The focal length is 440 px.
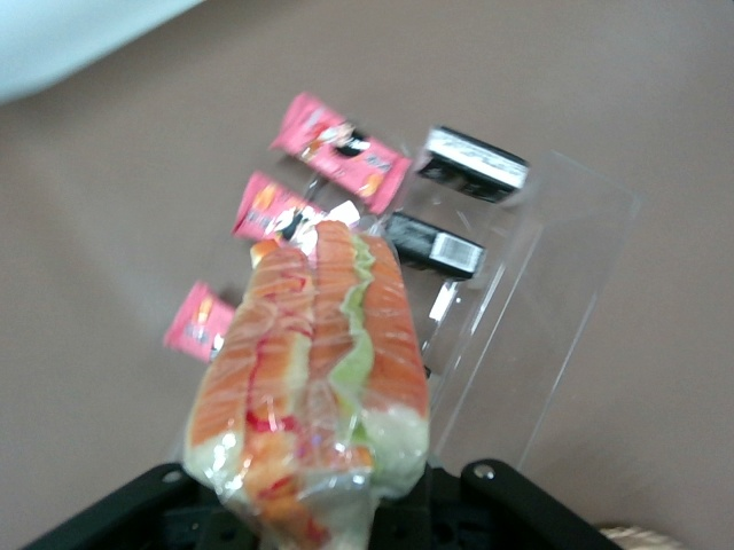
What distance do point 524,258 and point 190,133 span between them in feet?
1.215

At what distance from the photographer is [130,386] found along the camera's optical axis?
43.6cm

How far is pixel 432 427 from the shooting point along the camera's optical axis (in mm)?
453

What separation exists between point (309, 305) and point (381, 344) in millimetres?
23

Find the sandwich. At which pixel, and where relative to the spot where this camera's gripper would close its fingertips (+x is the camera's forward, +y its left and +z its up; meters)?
[310,378], offset (-0.057, 0.004, 0.030)

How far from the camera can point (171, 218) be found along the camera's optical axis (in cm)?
44.5

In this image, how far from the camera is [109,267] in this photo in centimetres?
43.9

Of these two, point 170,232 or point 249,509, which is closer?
point 249,509

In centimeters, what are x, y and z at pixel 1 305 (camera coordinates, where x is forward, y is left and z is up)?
(43.0, 36.4, -2.9)

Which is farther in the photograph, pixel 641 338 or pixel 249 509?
pixel 641 338

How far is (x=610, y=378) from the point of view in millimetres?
470

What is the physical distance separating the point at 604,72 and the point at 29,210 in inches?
24.44

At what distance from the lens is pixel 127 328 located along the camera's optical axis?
438mm

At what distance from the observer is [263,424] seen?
9.0 cm

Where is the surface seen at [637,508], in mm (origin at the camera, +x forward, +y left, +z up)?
(466, -282, -248)

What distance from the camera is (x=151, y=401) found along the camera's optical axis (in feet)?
1.432

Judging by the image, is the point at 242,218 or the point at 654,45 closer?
the point at 242,218

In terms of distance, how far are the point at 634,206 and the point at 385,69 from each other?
1.010 feet
